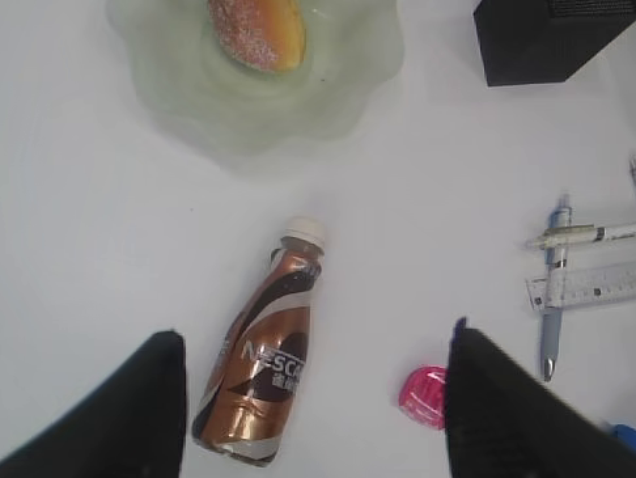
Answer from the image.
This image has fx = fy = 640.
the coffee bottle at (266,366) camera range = 413 mm
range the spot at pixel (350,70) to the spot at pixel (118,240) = 222 mm
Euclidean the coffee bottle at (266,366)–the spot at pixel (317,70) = 247 mm
